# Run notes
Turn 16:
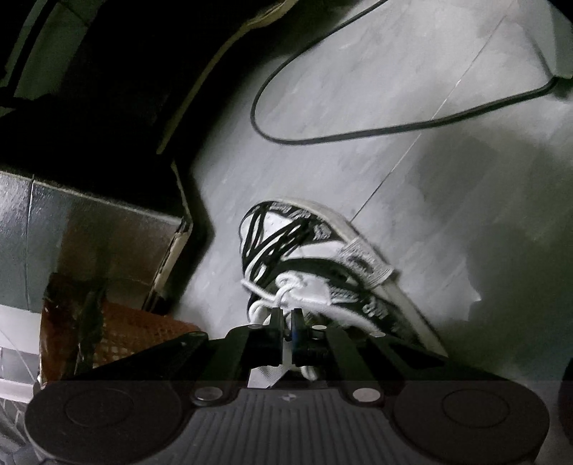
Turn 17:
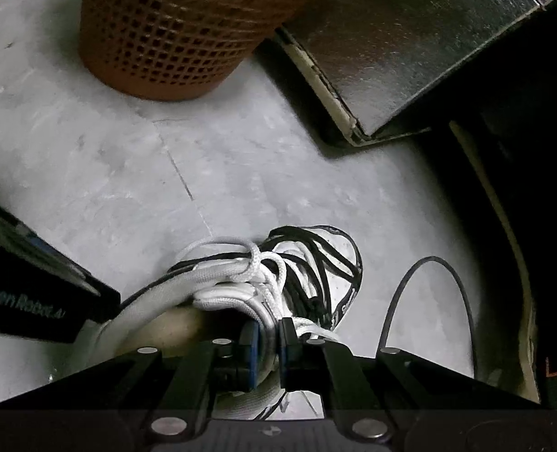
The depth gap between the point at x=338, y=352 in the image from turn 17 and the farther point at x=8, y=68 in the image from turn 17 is 0.149m.
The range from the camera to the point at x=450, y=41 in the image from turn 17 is 0.269m.
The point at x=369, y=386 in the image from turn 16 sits 0.057m from the camera.
